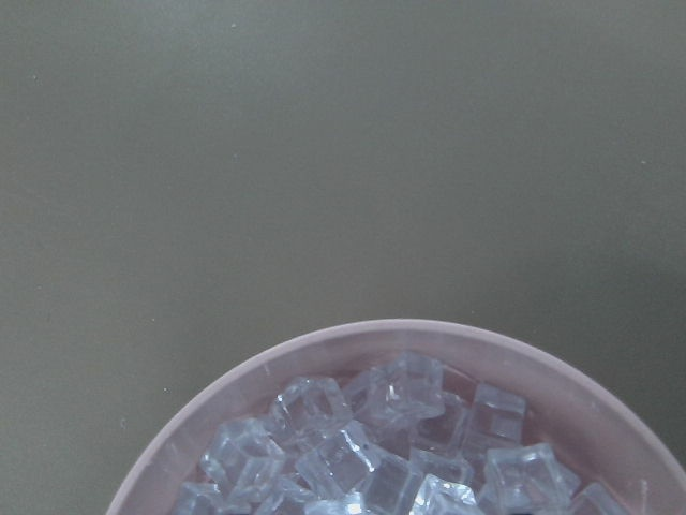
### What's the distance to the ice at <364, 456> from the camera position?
Depth: 19.3 centimetres.

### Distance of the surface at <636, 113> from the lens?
About 27.3 centimetres.

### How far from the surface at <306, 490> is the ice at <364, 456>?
Just about 2.6 centimetres.

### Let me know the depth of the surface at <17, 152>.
Looks like 27.9 centimetres.

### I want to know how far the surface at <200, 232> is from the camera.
Roughly 26.9 centimetres from the viewpoint.

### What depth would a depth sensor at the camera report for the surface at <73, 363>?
That's 25.9 centimetres.

